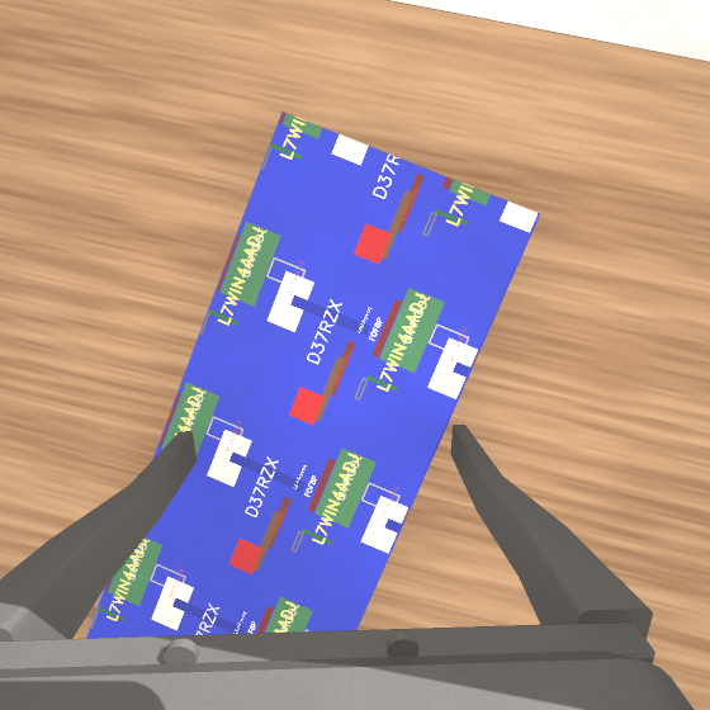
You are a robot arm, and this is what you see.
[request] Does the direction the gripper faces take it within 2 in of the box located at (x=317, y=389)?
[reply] Yes.
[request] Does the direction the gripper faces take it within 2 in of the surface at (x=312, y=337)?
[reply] Yes.
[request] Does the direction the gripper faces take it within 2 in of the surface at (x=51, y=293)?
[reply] No.
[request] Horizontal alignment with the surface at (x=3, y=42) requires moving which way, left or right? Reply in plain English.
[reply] Relative to the gripper, the surface at (x=3, y=42) is on the left.
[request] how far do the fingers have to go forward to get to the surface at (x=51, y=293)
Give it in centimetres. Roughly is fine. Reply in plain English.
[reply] Measured along the approach axis, the fingertips are short of the surface at (x=51, y=293) by 5 cm.
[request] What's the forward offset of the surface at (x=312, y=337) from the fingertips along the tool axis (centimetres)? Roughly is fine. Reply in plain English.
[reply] To be level with the surface at (x=312, y=337), the gripper must still advance 1 cm.
